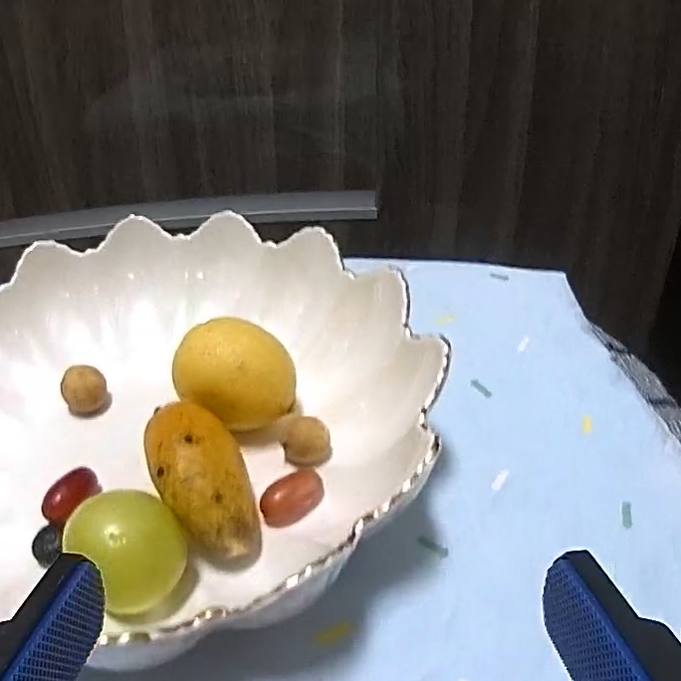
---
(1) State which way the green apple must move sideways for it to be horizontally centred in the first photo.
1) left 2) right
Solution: 2)
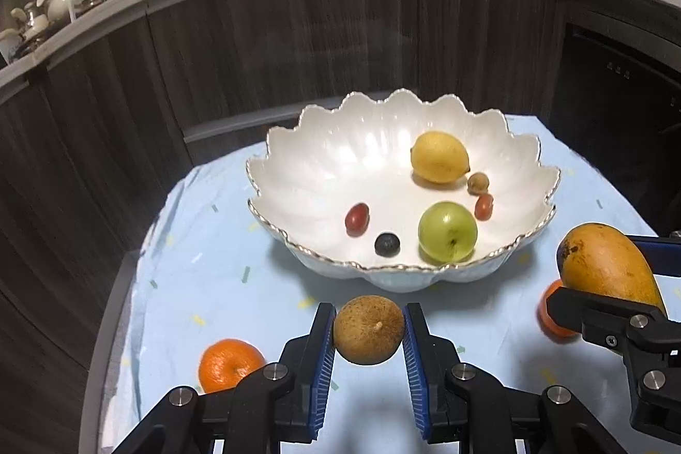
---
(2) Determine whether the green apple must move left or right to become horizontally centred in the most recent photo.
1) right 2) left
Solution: 2)
